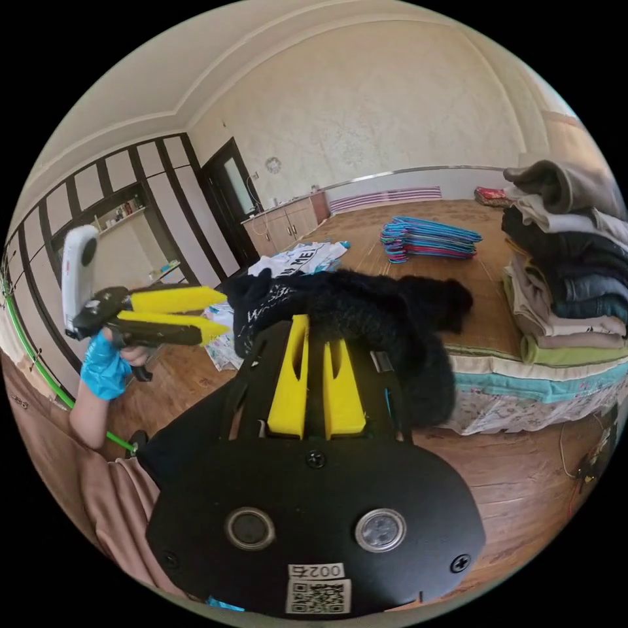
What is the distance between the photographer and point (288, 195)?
2.389 meters

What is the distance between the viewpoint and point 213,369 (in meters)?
1.472

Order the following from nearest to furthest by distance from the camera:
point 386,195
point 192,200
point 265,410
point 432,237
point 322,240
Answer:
1. point 265,410
2. point 432,237
3. point 322,240
4. point 386,195
5. point 192,200

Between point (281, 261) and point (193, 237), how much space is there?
9.154 ft

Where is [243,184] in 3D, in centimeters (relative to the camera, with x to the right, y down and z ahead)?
(-127.0, -228.9, 254.6)

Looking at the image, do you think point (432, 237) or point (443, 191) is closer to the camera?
point (432, 237)

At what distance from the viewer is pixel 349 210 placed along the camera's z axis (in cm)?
213.4

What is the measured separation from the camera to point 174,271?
2524mm

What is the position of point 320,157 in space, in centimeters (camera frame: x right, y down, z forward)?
(6.0, -204.5, 183.8)

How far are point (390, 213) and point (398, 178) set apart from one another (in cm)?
73.3

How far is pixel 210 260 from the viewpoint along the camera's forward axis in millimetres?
3088

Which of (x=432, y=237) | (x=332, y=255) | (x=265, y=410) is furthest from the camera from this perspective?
(x=332, y=255)

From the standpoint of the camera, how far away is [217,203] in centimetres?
291.2

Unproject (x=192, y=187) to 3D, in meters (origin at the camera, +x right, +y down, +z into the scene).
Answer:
(-2.328, -2.435, 2.457)

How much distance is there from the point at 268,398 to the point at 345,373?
0.035m

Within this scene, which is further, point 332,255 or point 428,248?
point 332,255

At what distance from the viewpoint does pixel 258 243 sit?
2.643m

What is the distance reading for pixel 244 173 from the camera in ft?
7.741

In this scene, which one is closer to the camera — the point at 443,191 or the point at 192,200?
the point at 443,191

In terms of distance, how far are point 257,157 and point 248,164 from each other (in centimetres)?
23.2

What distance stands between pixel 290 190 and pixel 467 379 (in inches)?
115.46

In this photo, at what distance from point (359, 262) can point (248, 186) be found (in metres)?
2.956

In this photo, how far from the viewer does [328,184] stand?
2.060 meters
